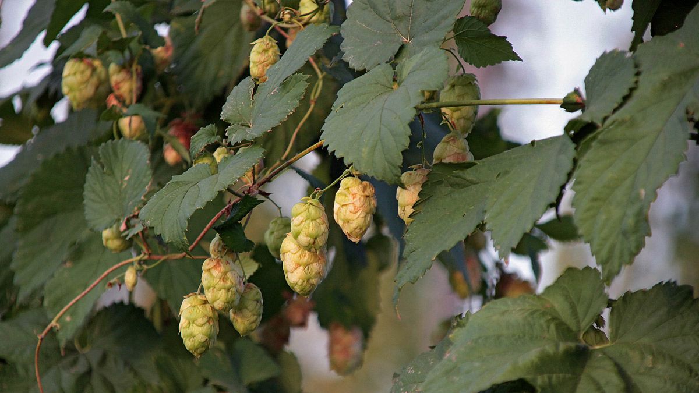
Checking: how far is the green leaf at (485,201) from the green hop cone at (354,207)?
My estimate is 65 mm.

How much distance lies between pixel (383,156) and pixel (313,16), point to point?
Approximately 174 mm.

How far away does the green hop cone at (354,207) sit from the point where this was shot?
The depth is 513 mm.

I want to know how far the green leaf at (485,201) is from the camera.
Estimated at 505 mm.

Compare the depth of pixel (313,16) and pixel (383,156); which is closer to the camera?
Pretty sure it's pixel (383,156).

